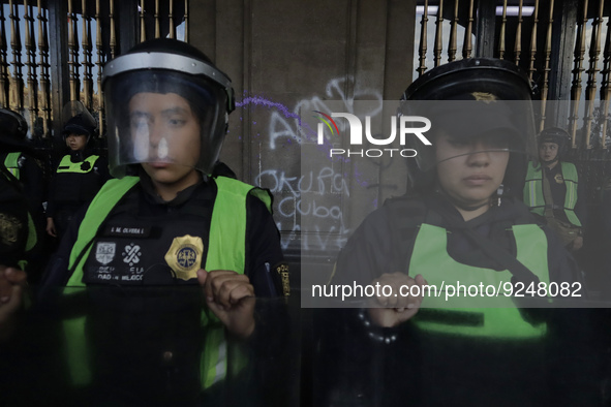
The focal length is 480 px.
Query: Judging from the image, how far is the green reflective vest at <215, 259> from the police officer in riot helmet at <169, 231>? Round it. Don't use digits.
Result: thirteen centimetres
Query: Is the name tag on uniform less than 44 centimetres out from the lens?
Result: no
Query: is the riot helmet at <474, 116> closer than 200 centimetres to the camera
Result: yes
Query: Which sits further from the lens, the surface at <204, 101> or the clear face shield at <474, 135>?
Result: the surface at <204, 101>
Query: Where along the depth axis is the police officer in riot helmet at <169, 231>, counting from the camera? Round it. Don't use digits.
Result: one hundred nine centimetres
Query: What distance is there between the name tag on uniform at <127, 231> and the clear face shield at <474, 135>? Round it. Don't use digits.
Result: seventy-five centimetres
